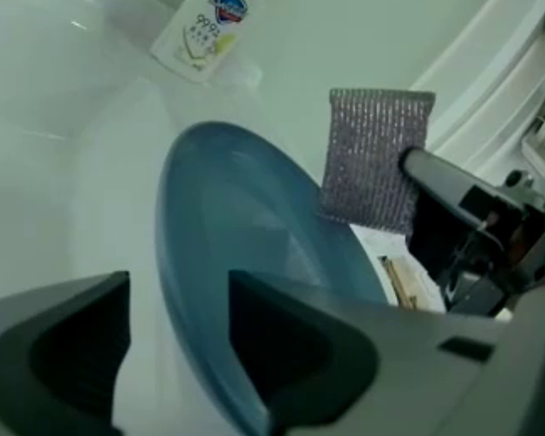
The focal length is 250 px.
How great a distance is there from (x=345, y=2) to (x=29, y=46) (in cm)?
66.8

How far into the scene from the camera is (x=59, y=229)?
18.7cm

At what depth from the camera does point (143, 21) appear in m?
0.224

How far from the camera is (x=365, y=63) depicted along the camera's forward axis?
0.695 metres

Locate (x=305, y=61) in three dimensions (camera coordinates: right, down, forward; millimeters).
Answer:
(108, -392, 596)

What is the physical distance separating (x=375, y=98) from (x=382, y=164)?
0.178 feet

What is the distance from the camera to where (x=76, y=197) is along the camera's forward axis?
0.204 metres

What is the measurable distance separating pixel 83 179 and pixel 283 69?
22.09 inches

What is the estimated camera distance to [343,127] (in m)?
0.218

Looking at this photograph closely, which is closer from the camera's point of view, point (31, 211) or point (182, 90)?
point (31, 211)

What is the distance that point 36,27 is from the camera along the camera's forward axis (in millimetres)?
117

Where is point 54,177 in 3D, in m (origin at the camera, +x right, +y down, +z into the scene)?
(-0.216, -0.030, 0.192)

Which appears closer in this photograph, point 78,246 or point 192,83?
point 78,246

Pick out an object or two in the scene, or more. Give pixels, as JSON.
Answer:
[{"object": "blue plate", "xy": [261, 226]}]

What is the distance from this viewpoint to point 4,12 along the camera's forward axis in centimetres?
8.6

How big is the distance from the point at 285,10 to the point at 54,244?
0.601 metres

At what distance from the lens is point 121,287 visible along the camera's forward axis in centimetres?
8.2
